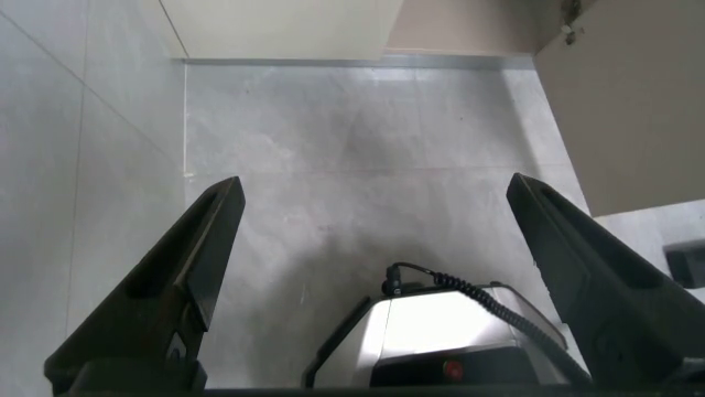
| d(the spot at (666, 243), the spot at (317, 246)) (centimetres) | 94.2 |
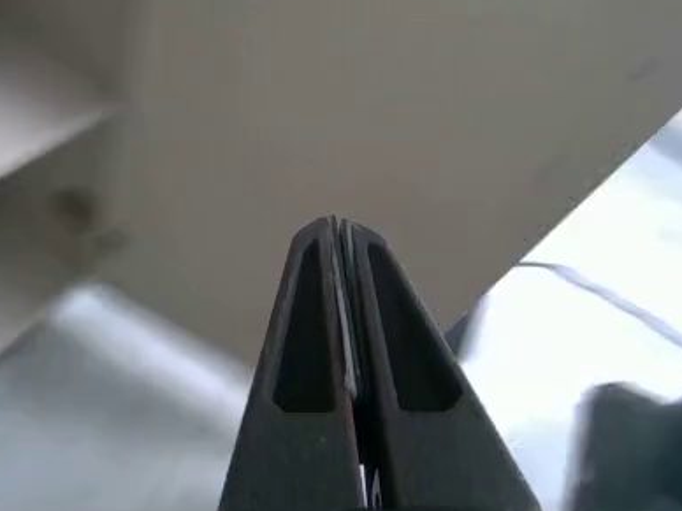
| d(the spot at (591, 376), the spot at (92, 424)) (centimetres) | 108.3 |
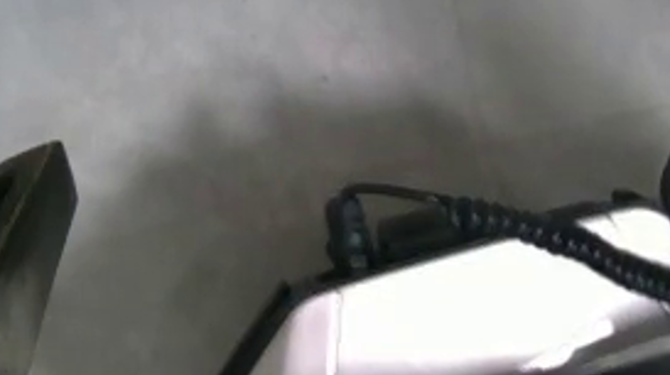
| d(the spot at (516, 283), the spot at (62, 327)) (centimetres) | 41.3 |
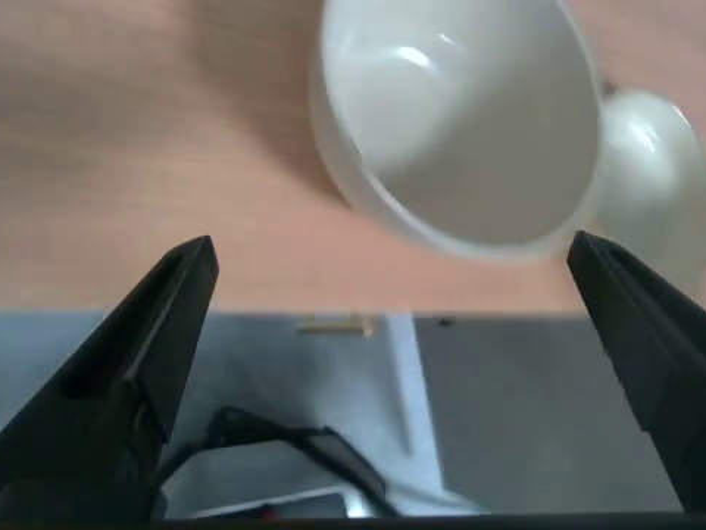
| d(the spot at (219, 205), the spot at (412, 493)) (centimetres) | 108.7 |
